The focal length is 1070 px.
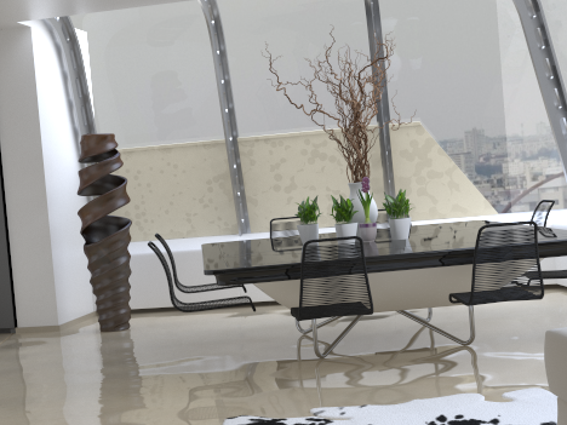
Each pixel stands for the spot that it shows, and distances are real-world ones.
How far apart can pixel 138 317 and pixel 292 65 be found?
2953 mm

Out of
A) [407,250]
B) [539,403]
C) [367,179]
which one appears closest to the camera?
[539,403]

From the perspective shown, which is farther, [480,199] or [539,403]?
[480,199]

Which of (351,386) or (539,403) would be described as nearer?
(539,403)

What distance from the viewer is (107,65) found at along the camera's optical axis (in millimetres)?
10992

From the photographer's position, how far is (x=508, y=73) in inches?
413

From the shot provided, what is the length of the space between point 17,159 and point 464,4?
4498mm

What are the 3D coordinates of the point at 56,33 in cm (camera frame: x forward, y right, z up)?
(1052, -224, 177)

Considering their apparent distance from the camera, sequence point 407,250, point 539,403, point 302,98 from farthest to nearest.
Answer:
point 302,98
point 407,250
point 539,403

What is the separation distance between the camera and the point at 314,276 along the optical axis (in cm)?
654

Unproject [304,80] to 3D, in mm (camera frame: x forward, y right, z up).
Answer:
(10777, 208, 1317)

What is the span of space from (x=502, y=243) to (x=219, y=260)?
1.92 metres

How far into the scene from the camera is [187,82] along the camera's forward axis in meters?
10.9

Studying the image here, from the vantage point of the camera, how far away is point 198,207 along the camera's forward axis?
37.0 ft

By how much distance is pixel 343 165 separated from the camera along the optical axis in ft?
35.9

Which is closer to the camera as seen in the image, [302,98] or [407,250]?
[407,250]

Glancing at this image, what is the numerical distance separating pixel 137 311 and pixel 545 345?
8870mm

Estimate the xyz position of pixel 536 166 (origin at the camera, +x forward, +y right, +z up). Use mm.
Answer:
(10754, 2486, 452)

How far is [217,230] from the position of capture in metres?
11.4

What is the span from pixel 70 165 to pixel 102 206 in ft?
4.32

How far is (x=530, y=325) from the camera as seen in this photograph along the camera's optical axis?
827 cm

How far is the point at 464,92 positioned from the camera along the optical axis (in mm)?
10611

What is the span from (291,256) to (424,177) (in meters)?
4.10
